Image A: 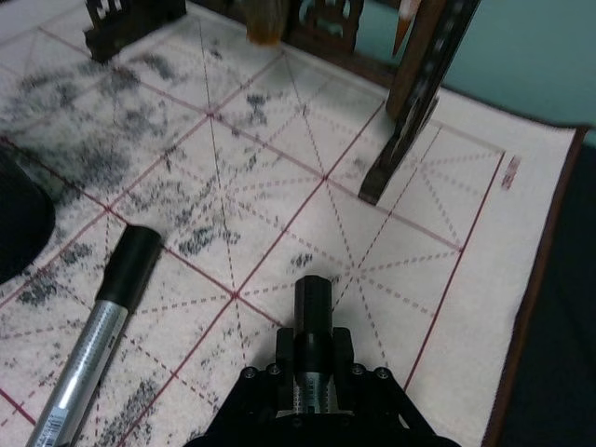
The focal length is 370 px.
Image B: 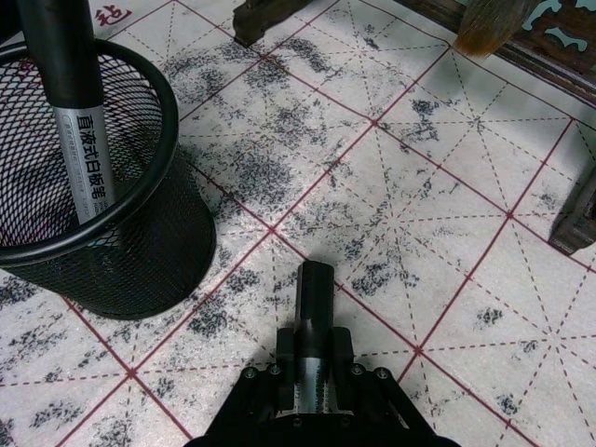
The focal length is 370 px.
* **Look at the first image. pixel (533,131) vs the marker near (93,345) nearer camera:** The marker near (93,345)
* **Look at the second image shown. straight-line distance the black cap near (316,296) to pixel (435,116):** 15.7 cm
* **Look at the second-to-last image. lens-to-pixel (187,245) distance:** 21.8 cm
